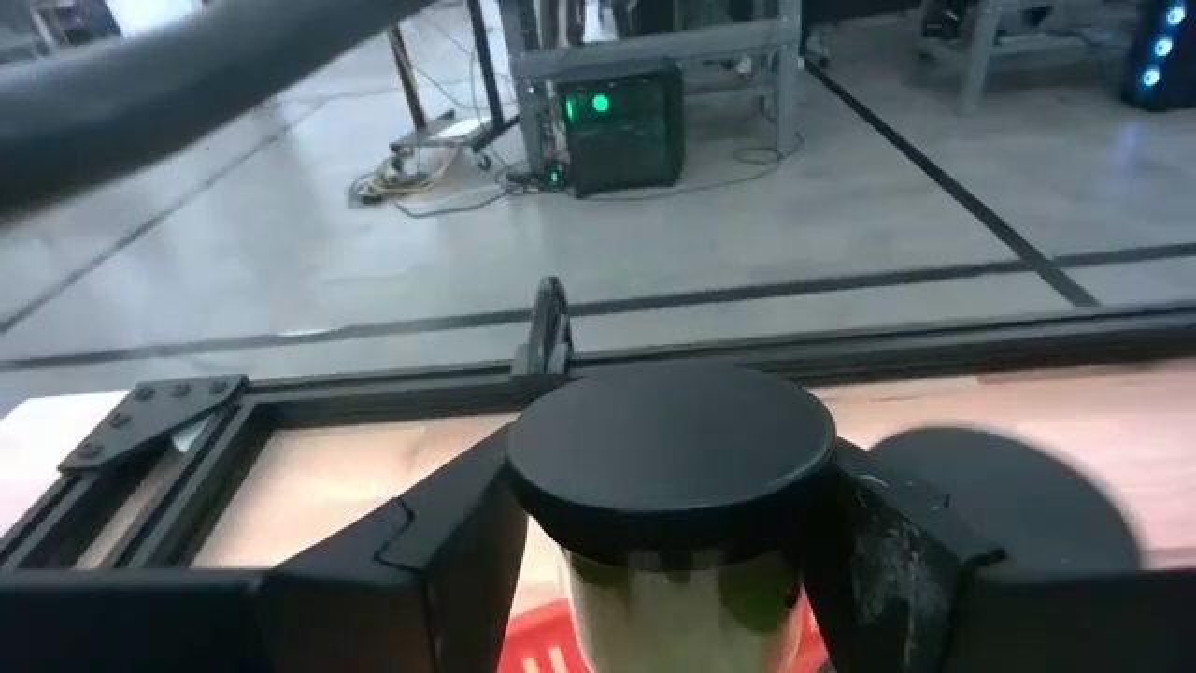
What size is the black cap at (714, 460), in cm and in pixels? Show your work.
Real size ≈ 4.2 cm
Edges: (511, 470), (828, 455)
Size in the image = sqrt((828 - 511)^2 + (470 - 455)^2) = 317 px
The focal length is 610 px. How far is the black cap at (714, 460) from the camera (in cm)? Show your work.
Distance from the camera = focal length * real size / size in the image = 610 * 4.2 / 317 = 8.1 cm
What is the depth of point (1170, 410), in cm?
25.1
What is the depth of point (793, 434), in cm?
8.4
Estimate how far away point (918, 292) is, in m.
1.81
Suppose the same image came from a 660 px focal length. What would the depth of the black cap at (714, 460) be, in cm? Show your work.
Distance from the camera = focal length * real size / size in the image = 660 * 4.2 / 317 = 8.7 cm
